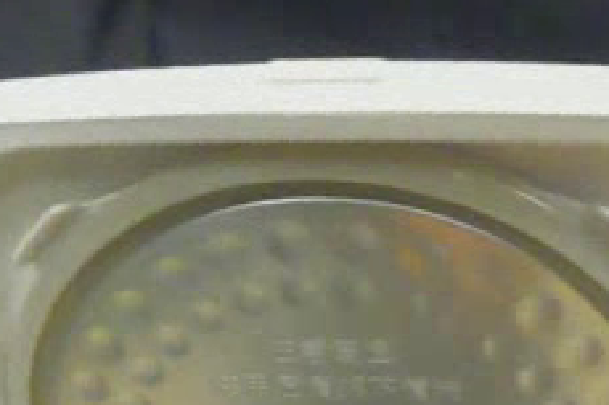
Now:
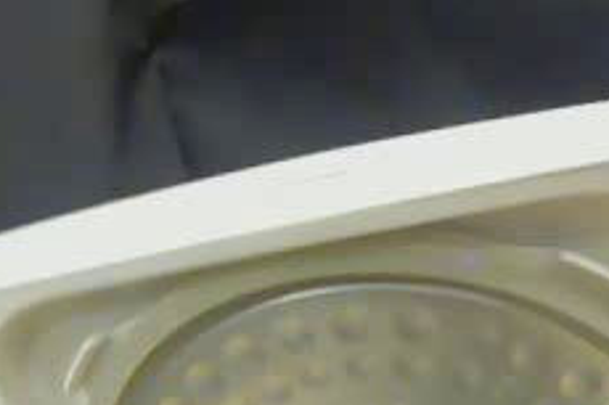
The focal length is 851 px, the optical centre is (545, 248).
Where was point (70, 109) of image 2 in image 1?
[54, 7]
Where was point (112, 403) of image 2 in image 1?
[62, 285]
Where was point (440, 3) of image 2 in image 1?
out of view
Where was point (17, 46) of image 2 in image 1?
out of view
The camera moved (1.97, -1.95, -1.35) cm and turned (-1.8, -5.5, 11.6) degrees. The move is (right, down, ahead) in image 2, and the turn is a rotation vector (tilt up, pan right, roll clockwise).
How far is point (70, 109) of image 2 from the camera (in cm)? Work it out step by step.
In image 1: (54, 7)
Lens distortion: too large to triangulate
Estimated depth ≈ 60.0 cm
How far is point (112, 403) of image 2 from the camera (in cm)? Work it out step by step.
In image 1: (62, 285)
Lens distortion: too large to triangulate
Estimated depth ≈ 18.4 cm
